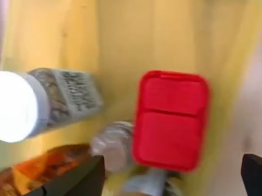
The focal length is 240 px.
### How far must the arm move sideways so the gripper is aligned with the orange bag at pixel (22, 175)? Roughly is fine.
left 11 cm

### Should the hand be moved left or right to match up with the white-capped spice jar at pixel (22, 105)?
left

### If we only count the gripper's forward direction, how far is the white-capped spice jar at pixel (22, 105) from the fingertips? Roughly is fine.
about 4 cm

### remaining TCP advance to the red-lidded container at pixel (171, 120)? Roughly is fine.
about 5 cm

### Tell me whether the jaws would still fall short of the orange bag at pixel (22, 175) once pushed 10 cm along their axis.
nope

